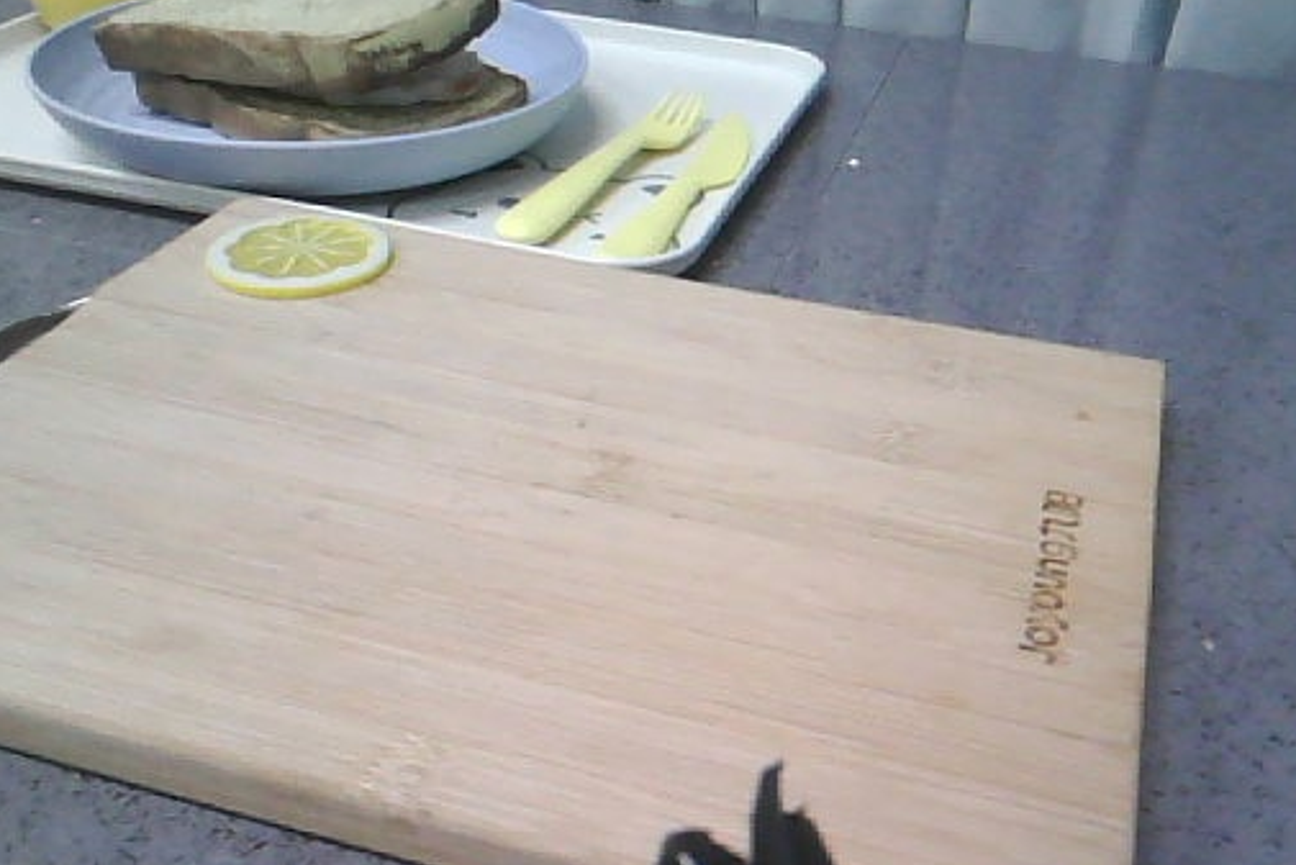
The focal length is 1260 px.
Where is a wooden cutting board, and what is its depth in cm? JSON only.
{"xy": [463, 565], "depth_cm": 30.7}
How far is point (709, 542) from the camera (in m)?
0.318
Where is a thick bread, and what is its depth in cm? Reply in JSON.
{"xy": [309, 42], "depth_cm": 46.8}
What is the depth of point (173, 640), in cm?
28.4
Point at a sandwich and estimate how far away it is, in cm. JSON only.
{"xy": [257, 65], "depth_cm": 48.0}
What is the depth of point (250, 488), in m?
0.327
